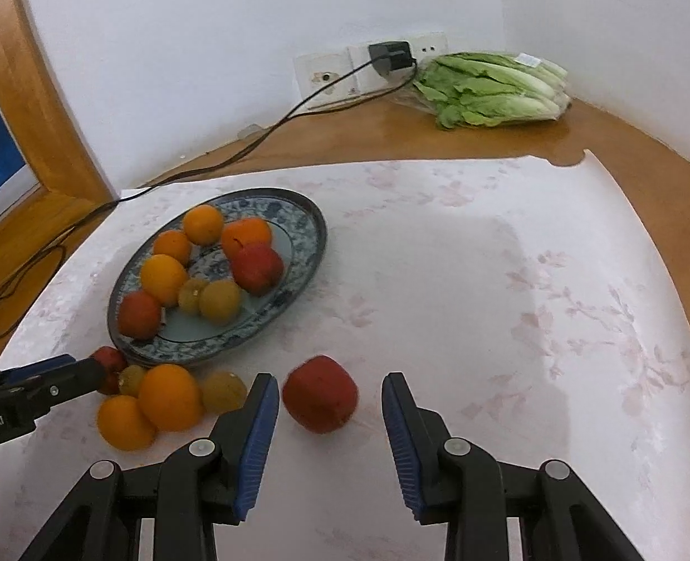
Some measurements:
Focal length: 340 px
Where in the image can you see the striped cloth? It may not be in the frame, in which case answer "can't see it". can't see it
Which is closer: point x=315, y=91, point x=339, y=286? Answer in a sentence. Point x=339, y=286 is the nearer one.
Can the camera see the cloth right now? (Y/N) Y.
